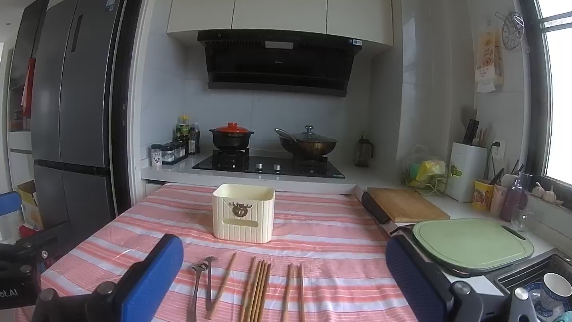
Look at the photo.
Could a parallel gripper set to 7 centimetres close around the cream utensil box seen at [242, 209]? No.
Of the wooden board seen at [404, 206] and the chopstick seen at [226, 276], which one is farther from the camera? wooden board
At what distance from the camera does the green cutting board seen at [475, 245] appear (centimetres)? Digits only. 46.6
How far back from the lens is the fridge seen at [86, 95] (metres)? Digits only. 0.933
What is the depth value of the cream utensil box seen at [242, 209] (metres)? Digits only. 0.618
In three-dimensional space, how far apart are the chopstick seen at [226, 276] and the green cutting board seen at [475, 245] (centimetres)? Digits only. 61.9
